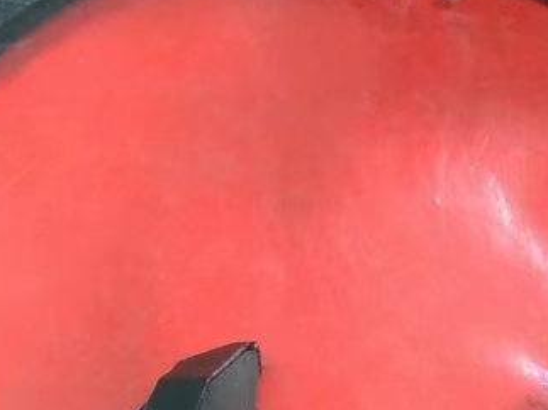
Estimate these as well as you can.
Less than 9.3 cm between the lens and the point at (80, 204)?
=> Nope
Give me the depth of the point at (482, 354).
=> It's roughly 10.6 cm from the lens.
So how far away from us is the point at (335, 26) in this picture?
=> It's about 15.0 cm away.
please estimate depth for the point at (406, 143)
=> It's roughly 13.2 cm from the lens.
